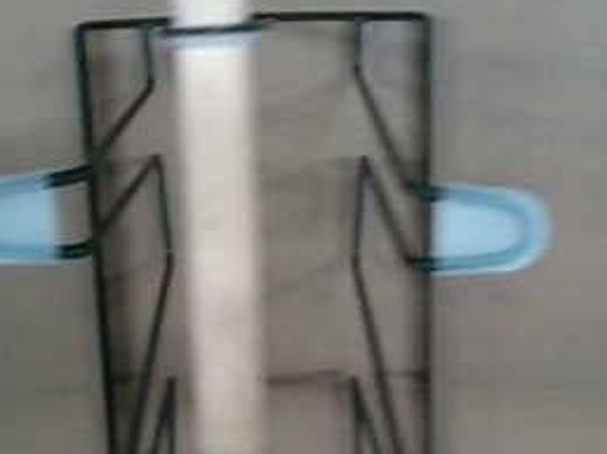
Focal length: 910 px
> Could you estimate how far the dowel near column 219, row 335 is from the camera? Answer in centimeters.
23.8 centimeters
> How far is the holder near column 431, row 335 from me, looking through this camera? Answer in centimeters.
36.6 centimeters
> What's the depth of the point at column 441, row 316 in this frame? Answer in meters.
0.365 meters
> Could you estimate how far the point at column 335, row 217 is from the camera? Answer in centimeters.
35.5 centimeters
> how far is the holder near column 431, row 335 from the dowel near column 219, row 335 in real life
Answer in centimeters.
14.8 centimeters
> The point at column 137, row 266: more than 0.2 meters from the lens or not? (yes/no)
Yes
